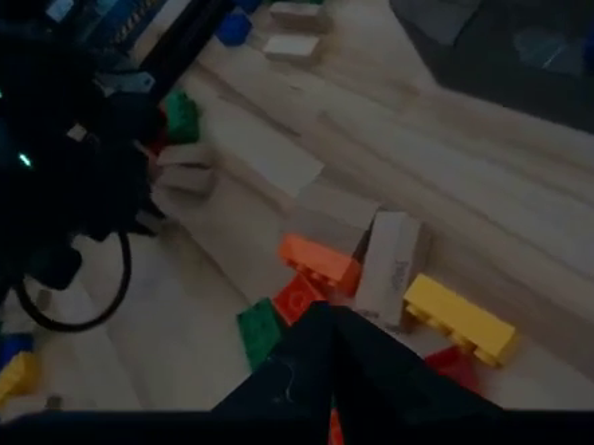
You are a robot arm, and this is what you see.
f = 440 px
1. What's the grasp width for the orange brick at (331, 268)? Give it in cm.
Close to 2.7 cm.
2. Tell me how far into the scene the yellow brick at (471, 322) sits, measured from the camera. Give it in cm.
Roughly 24.8 cm.
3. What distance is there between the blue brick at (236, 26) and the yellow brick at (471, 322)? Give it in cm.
My estimate is 46.2 cm.
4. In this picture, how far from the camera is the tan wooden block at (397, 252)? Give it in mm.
Approximately 299 mm.
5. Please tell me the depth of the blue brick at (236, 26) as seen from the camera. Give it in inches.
21.2 in, roughly.
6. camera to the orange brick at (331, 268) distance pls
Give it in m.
About 0.310 m from the camera.
